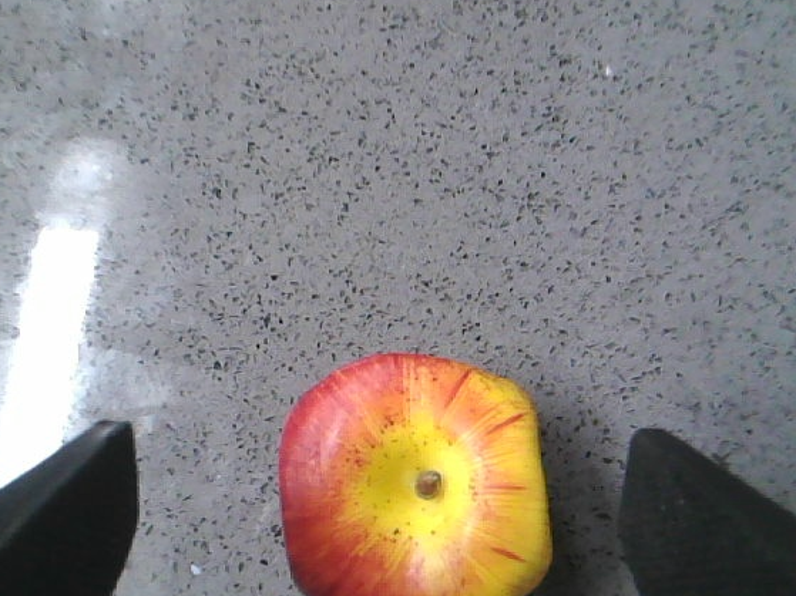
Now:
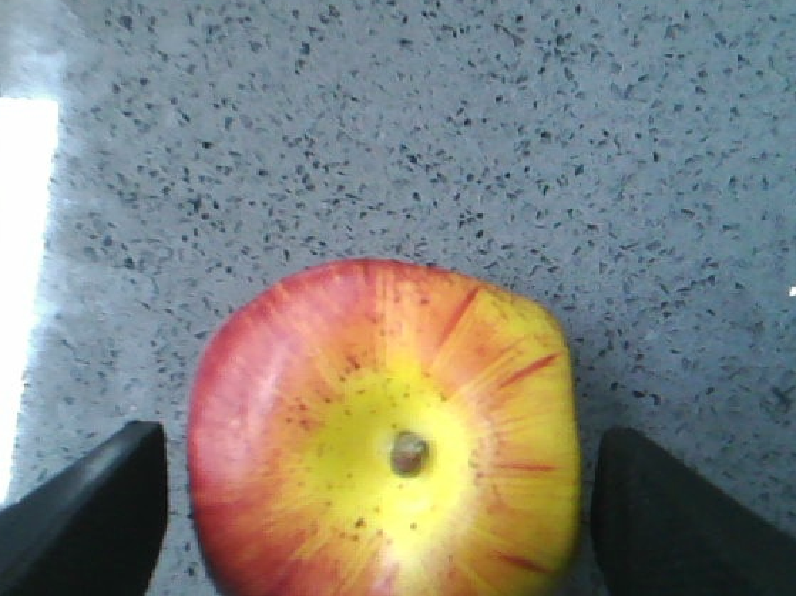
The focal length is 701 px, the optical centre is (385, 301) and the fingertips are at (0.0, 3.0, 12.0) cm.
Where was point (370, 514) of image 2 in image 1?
[404, 526]
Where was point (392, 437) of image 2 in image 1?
[416, 474]
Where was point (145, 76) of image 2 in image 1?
[230, 230]
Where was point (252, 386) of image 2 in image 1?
[323, 437]
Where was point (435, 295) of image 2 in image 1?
[441, 374]
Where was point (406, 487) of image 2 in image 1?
[427, 508]
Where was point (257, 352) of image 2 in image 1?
[325, 414]
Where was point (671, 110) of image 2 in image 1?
[617, 245]
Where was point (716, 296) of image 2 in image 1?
[663, 383]
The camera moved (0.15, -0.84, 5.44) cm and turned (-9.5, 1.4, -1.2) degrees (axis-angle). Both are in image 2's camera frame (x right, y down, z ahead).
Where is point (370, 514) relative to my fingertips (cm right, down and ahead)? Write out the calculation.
Match in image 1: (404, 526)
Lens distortion: small
Without the rotation = (404, 526) rotated by (9.5, -1.4, 1.2) degrees = (383, 403)
Shift in y = 403 - 514 = -111 px
Pixels from centre = 403 - 301 = 102 px
Depth = (focal length * move down - pixels from centre * move ahead) / shift = (701 * (-0.84) - 102 * 5.44) / (-111) = (-588.84 - 554.88) / (-111) = -1143.72 / (-111) = 10.3 cm
Right of the camera = (x - centre x) * depth / focal length = (370 - 385) * 10.3 / 701 = -0.2 cm
Down from the camera = (y - centre y) * depth / focal length = (514 - 301) * 10.3 / 701 = 3.1 cm
From the fingertips = (right, down, depth) - fingertips = (-0.2, 3.1, 10.3) - (0.0, 3.0, 12.0) = (-0.2, 0.1, -1.7) cm
If I closed now, would that point be between the fingertips? yes
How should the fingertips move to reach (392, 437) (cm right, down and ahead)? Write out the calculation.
Match in image 1: (416, 474)
Lens distortion: small
Without the rotation = (416, 474) rotated by (9.5, -1.4, 1.2) degrees = (396, 355)
Shift in y = 355 - 437 = -82 px
Pixels from centre = 355 - 301 = 54 px
Depth = (focal length * move down - pixels from centre * move ahead) / shift = (701 * (-0.84) - 54 * 5.44) / (-82) = (-588.84 - 293.76) / (-82) = -882.6 / (-82) = 10.8 cm
Right of the camera = (x - centre x) * depth / focal length = (392 - 385) * 10.8 / 701 = 0.1 cm
Down from the camera = (y - centre y) * depth / focal length = (437 - 301) * 10.8 / 701 = 2.1 cm
From the fingertips = (right, down, depth) - fingertips = (0.1, 2.1, 10.8) - (0.0, 3.0, 12.0) = (0.1, -0.9, -1.2) cm
If I closed now, would that point be between the fingertips? maybe
